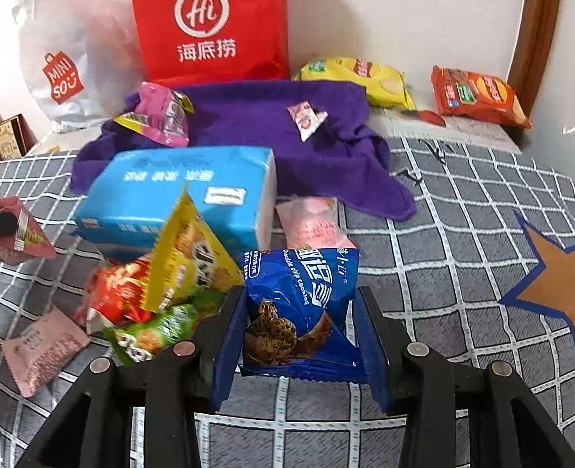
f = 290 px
Prompt: Quick one: depth of the surface at (x=489, y=170)?
A. 28.8 cm
B. 7.9 cm
C. 15.1 cm
Response: A. 28.8 cm

Prompt: Looking at this photo, what's the depth of the surface at (x=417, y=275)?
A. 10.0 cm
B. 41.6 cm
C. 20.4 cm
D. 85.0 cm
Response: C. 20.4 cm

Prompt: How far is the surface at (x=454, y=297) from where the picture was taken?
A. 5.5 cm
B. 18.7 cm
C. 10.1 cm
Response: B. 18.7 cm

Prompt: What's the camera's distance to the surface at (x=203, y=164)?
A. 20.8 cm
B. 10.2 cm
Response: A. 20.8 cm

Prompt: From where this photo was taken, how far away is the surface at (x=485, y=170)?
A. 28.8 cm
B. 14.0 cm
Response: A. 28.8 cm

Prompt: Which is nearer in depth, the surface at (x=361, y=63) or the surface at (x=213, y=254)?
A. the surface at (x=213, y=254)
B. the surface at (x=361, y=63)
Response: A. the surface at (x=213, y=254)

